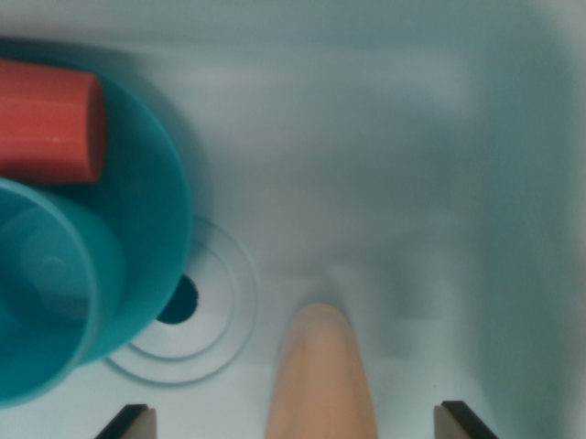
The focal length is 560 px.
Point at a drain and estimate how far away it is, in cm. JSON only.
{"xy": [183, 302], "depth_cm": 18.6}
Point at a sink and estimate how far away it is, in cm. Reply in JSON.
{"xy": [385, 146], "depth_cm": 17.9}
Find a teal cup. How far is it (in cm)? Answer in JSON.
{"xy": [41, 293], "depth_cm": 18.1}
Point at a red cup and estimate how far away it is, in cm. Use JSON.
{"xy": [48, 123], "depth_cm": 14.5}
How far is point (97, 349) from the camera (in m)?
0.17
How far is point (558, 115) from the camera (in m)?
0.13
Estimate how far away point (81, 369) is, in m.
0.19
